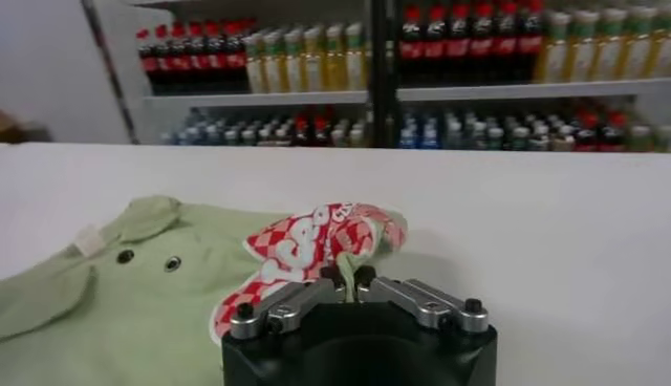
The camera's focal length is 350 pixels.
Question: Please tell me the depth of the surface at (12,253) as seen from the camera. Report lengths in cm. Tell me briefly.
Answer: The z-distance from the camera to the surface at (12,253) is 35.8 centimeters.

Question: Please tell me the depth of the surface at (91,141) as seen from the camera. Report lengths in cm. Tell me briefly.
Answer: The z-distance from the camera to the surface at (91,141) is 227.3 centimeters.

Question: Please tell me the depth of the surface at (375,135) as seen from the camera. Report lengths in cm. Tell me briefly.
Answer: The z-distance from the camera to the surface at (375,135) is 117.4 centimeters.

